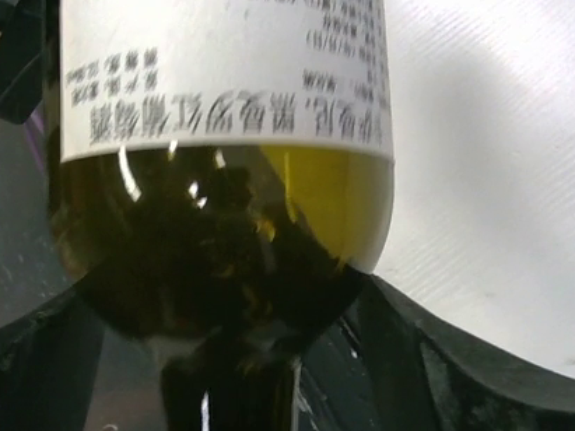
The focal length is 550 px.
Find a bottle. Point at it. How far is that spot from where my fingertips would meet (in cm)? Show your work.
Where the fingertips would meet: at (231, 284), depth ~ 14.9 cm
Bottle: at (217, 102), depth ~ 8.7 cm
Forward = object depth - fingertip depth = 8.7 - 14.9 = -6.2 cm
Right of the fingertips ~ 0.0 cm
Down from the fingertips ~ -3.7 cm
Straight-line distance = sqrt(forward**2 + right**2 + down**2) = sqrt((-6.2)**2 + 0.0**2 + (-3.7)**2) = 7.2 cm
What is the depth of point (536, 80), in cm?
35.0
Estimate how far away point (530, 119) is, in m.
0.35
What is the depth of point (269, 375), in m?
0.10
